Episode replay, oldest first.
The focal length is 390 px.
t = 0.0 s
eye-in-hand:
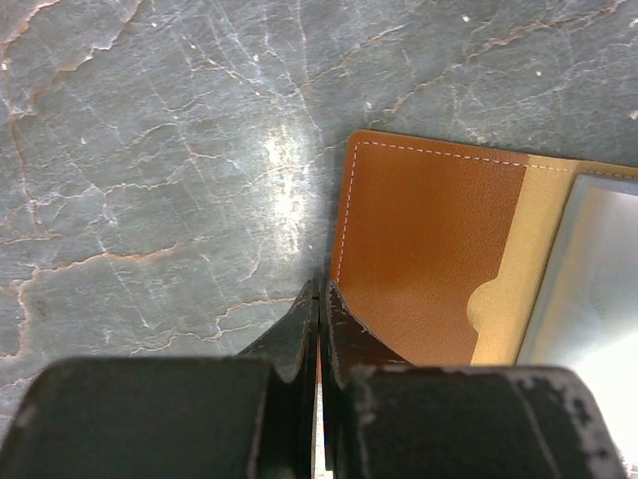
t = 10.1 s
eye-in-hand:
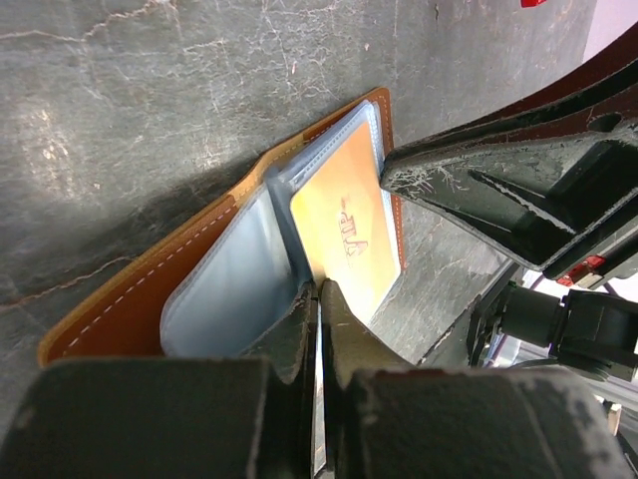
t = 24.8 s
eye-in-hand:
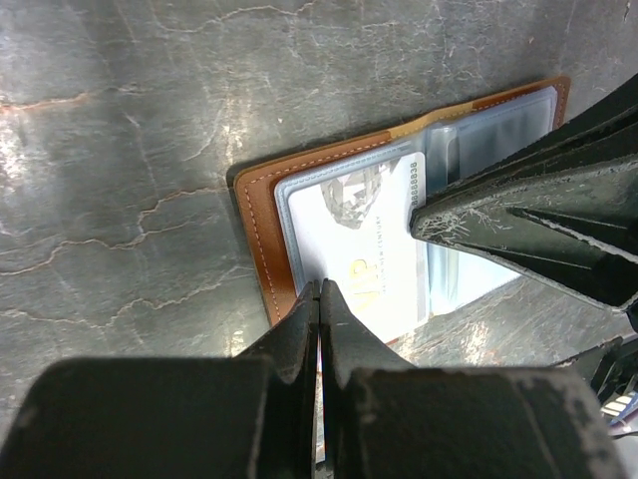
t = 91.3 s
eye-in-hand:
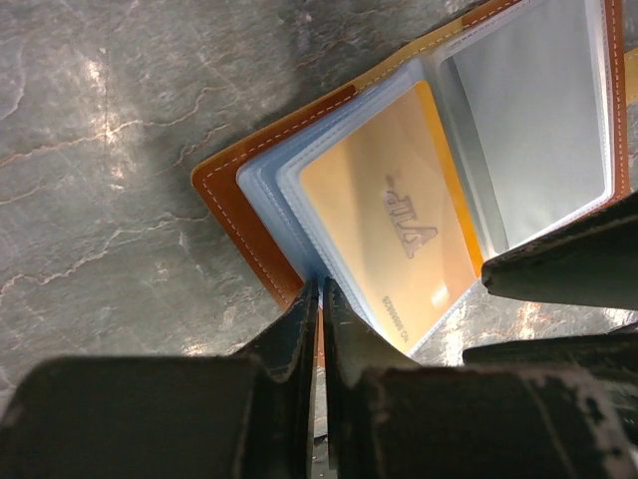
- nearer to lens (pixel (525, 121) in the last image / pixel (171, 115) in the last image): pixel (171, 115) in the last image
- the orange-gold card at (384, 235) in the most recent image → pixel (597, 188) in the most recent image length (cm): 10.0
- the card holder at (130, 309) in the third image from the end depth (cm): 9.8
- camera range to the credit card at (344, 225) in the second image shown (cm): 15.1
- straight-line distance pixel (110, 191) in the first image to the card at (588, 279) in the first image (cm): 17.8
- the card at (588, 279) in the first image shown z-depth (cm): 13.1
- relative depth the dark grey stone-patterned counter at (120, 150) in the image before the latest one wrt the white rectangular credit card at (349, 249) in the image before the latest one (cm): -4.4
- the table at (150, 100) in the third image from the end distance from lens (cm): 9.5
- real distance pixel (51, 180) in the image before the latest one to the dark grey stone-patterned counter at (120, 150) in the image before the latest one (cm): 1.9
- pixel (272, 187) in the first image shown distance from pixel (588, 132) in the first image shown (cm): 10.9
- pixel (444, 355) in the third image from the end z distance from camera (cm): 36.4
